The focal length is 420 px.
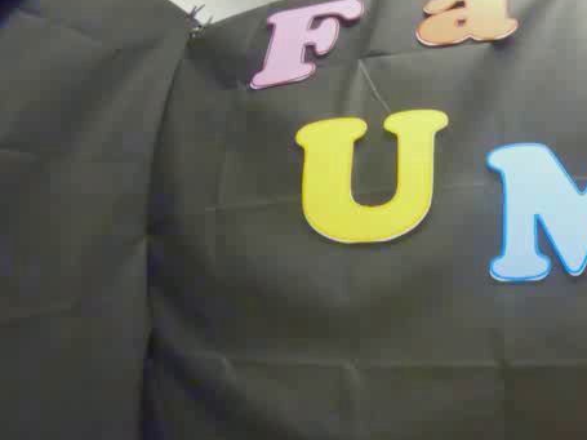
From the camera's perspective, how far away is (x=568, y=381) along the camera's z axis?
2.095 feet

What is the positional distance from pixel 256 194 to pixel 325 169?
0.21 m

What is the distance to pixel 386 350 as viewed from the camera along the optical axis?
0.86 meters

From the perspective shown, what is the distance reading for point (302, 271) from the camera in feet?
3.33

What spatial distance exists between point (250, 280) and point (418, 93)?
0.69m

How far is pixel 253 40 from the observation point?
1417mm

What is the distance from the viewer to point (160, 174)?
4.564 ft

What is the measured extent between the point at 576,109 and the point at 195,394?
1.32 meters

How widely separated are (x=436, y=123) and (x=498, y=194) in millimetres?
264

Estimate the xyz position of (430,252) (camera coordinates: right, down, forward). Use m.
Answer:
(0.305, 0.081, 0.872)

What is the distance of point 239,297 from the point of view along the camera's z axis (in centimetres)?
108.8

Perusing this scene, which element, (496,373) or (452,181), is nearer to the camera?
(496,373)

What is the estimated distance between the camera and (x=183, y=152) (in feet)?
4.47

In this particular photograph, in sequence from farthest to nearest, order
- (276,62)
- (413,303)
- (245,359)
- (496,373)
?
(276,62)
(245,359)
(413,303)
(496,373)

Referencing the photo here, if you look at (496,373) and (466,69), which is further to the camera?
(466,69)

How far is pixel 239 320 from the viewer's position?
107.2 cm

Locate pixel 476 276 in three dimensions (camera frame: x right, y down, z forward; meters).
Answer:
(0.392, 0.136, 0.804)

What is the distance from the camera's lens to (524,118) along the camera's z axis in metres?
0.83

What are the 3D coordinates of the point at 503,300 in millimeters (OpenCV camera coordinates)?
(440, 188, 760)

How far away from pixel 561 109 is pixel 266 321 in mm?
933

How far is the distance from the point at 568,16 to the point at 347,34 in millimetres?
655

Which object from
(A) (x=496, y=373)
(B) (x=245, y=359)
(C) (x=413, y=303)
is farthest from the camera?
(B) (x=245, y=359)
